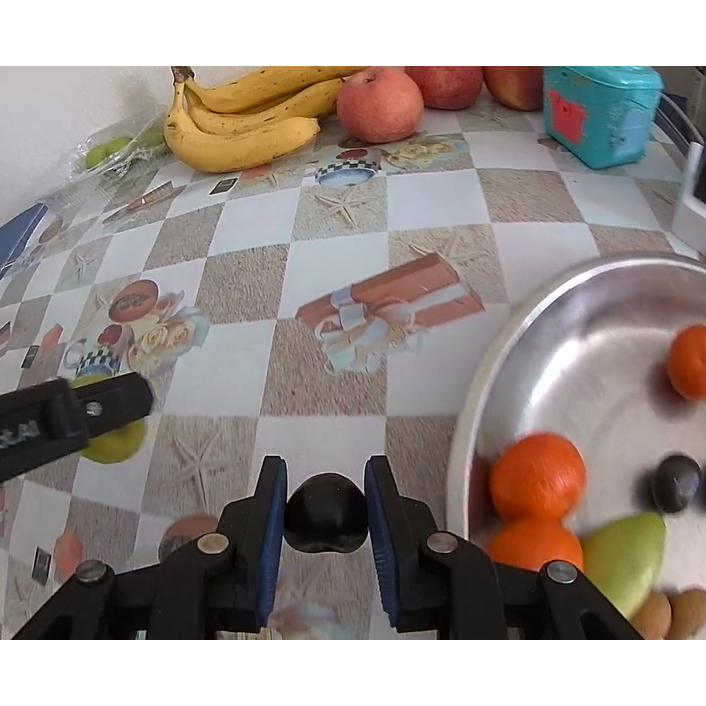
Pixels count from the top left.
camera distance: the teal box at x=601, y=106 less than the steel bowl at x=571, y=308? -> No
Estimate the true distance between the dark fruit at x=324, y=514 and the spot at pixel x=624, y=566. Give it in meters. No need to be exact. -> 0.11 meters
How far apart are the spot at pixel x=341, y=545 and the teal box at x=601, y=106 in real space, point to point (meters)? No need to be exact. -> 0.30 meters
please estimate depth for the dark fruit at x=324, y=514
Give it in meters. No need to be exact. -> 0.11 meters
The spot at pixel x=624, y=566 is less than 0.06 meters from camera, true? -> No
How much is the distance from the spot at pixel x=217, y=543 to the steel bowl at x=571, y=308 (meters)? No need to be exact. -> 0.17 meters
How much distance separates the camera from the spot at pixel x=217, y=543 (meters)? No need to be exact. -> 0.07 meters
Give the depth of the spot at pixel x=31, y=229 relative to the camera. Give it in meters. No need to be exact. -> 0.45 meters
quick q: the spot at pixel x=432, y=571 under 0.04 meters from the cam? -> No
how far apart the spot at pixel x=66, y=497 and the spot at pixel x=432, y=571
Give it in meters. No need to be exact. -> 0.25 meters
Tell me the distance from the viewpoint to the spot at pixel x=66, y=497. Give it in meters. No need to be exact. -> 0.20 meters
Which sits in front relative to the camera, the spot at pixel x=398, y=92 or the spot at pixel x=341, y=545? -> The spot at pixel x=341, y=545
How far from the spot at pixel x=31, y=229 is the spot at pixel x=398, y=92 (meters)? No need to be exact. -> 0.56 meters
